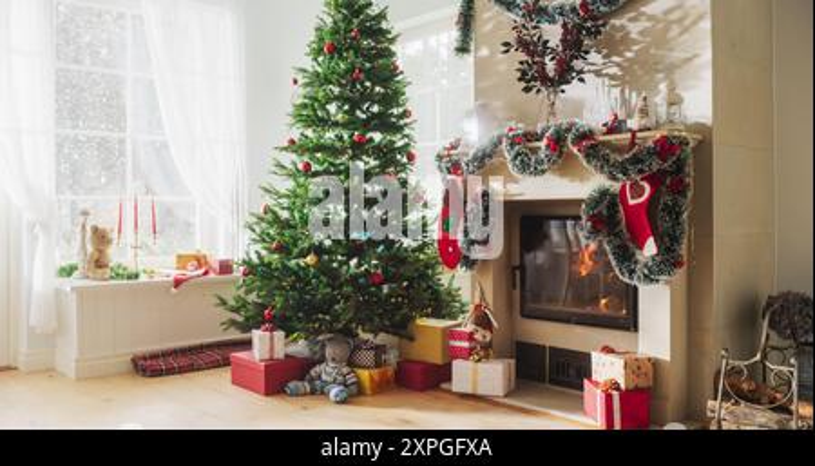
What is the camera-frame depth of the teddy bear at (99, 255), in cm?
454.7
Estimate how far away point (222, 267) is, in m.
5.059
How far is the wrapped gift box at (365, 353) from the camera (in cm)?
402.7
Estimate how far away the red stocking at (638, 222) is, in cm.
328.3
